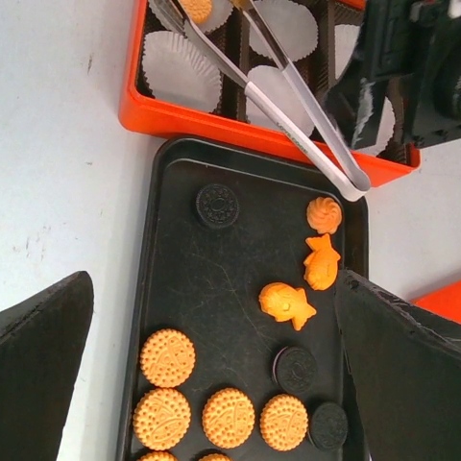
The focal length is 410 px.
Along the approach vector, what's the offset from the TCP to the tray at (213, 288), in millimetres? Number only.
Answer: 126
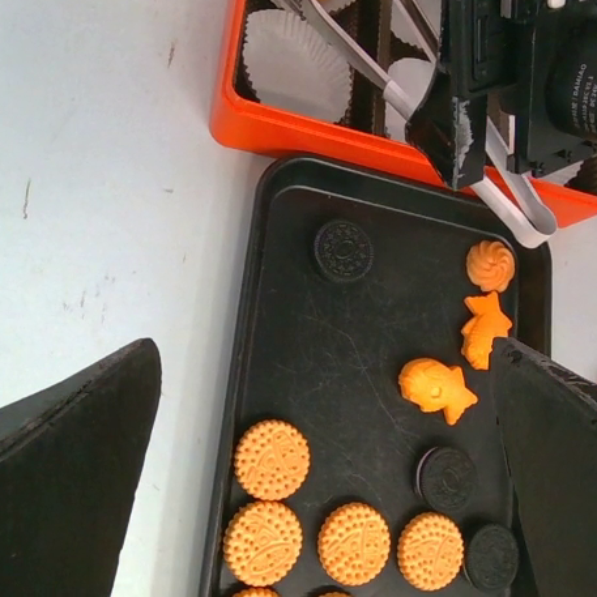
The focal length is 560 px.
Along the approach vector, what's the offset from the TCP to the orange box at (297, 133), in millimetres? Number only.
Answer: 222
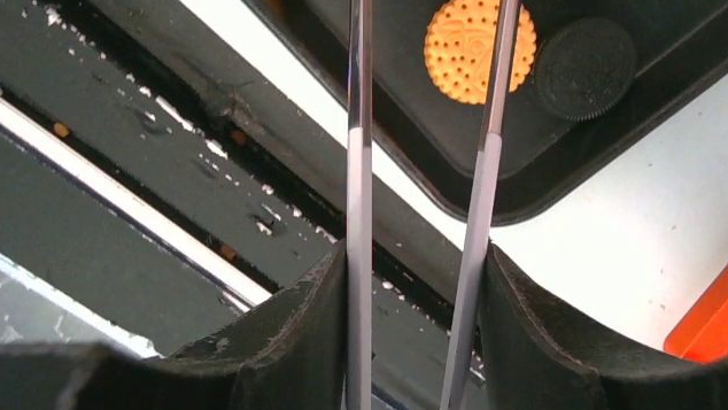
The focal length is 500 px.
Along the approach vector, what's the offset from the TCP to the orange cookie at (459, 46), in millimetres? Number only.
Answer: 101
